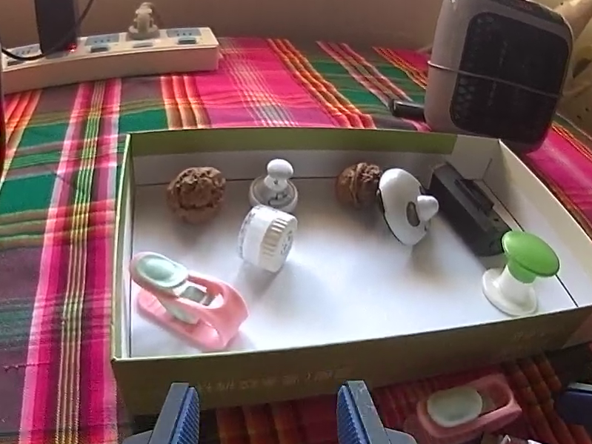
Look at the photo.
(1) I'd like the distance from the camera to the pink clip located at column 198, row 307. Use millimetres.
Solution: Estimated at 164 millimetres.
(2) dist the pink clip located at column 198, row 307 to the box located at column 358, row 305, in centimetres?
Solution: 7.7 centimetres
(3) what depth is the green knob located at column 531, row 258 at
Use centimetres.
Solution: The camera is 19.1 centimetres from the green knob located at column 531, row 258.
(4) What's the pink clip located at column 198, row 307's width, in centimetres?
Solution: That'd be about 2.6 centimetres.
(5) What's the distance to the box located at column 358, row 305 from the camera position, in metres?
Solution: 0.203 metres.
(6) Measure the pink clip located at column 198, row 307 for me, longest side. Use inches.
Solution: Somewhere around 1.9 inches.
